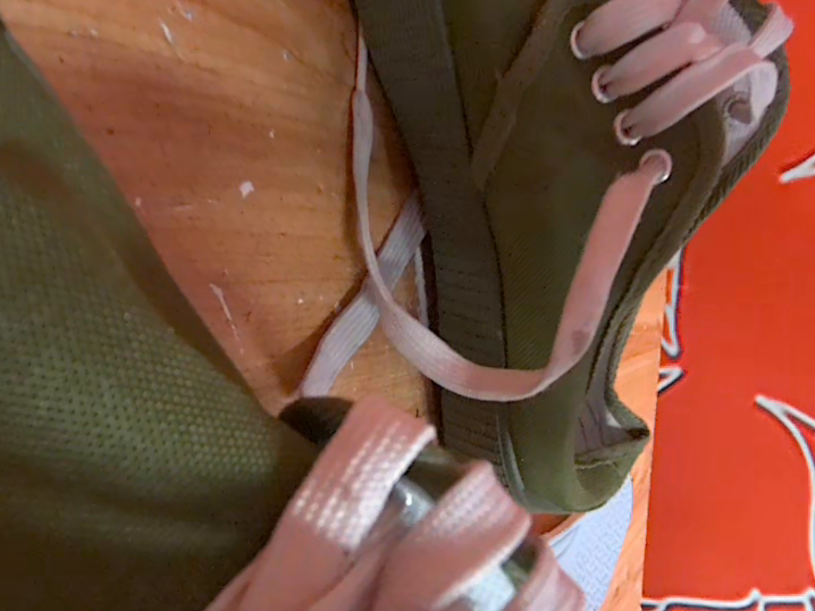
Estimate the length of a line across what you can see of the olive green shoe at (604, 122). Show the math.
Actual size: about 11.2 cm
Edge pixels: (403, 138), (782, 108)
Size in pixels = sqrt((782 - 403)^2 + (138 - 108)^2) = 380 px
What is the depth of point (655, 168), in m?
0.198
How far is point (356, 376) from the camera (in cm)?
23.4
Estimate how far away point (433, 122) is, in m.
0.209
